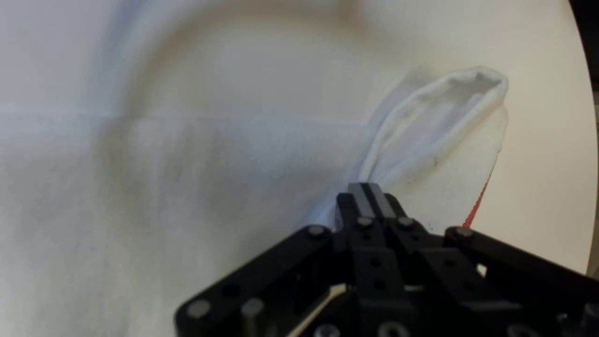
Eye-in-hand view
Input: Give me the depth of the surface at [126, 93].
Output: 5.2 in
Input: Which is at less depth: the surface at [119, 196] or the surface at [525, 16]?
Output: the surface at [119, 196]
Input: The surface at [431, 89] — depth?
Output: 7.3 in
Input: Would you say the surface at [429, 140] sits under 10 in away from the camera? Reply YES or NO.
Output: YES
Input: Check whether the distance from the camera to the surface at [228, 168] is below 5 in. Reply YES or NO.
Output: NO
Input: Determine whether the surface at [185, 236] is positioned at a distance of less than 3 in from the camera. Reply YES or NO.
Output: NO
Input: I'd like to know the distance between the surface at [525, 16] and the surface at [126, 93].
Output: 9.2 in
